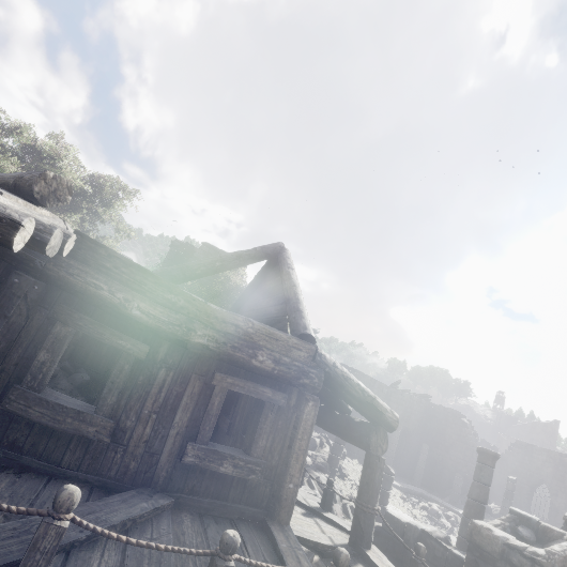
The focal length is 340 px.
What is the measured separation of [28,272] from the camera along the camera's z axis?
489 centimetres

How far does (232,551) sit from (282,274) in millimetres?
6647

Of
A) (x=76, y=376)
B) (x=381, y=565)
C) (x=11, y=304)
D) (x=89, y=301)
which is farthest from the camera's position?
(x=76, y=376)

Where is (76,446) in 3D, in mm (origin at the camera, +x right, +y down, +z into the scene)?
(-2812, 2248, 4749)

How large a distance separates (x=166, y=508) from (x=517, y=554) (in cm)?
583

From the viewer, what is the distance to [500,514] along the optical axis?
19748 mm

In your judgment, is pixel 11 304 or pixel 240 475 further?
pixel 240 475

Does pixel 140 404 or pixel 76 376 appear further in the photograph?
pixel 76 376

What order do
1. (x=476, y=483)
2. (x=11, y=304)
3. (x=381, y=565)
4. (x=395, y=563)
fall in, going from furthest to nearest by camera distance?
(x=476, y=483), (x=395, y=563), (x=381, y=565), (x=11, y=304)

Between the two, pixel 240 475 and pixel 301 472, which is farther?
pixel 301 472

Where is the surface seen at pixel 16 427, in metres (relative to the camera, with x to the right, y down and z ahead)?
(-3.43, 1.88, 4.56)

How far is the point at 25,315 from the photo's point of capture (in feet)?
15.7

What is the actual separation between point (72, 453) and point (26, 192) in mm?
3455

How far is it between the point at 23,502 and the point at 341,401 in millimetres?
6048

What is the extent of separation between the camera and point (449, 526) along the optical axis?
53.7 ft

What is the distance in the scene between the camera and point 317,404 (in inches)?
239

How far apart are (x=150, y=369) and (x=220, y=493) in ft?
7.45

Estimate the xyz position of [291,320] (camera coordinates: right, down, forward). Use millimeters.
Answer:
(182, 780, 6966)

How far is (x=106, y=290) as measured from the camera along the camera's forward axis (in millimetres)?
5159

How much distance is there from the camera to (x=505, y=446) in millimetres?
53037

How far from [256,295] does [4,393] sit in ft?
24.7

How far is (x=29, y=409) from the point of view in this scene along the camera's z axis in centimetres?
456

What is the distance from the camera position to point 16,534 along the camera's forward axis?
314 centimetres
